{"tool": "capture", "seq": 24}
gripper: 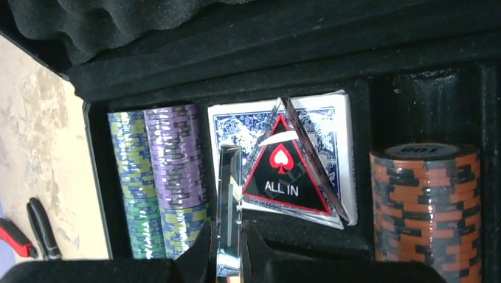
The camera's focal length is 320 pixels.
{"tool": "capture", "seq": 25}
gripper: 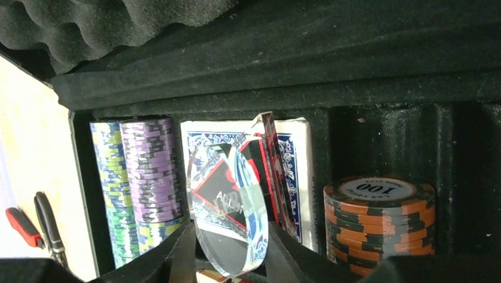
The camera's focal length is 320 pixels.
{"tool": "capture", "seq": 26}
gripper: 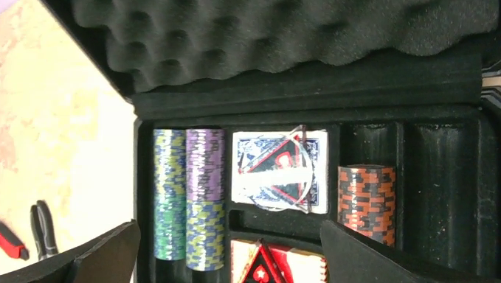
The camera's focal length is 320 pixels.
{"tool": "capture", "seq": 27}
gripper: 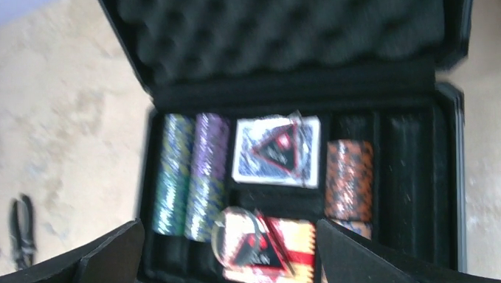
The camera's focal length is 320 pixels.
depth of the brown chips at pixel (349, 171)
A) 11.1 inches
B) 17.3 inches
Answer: A
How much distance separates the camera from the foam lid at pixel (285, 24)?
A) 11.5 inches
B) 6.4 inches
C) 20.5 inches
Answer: A
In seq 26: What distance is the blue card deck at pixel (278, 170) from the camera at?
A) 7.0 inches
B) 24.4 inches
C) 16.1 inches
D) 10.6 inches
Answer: D
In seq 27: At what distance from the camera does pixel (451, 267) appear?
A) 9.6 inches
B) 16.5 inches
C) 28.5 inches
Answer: A
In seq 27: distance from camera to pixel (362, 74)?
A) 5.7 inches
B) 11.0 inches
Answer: B
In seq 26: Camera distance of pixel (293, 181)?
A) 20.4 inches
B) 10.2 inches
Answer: B
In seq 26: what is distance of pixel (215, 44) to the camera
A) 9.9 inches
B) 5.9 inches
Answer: A
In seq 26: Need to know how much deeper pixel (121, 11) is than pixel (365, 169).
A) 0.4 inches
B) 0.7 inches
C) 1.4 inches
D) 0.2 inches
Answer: C
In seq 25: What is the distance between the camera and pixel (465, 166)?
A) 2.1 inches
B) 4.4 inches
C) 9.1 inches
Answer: B
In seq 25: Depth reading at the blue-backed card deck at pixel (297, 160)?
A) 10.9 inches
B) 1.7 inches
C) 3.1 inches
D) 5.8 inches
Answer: D
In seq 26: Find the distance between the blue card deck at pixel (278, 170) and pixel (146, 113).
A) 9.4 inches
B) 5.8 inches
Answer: B
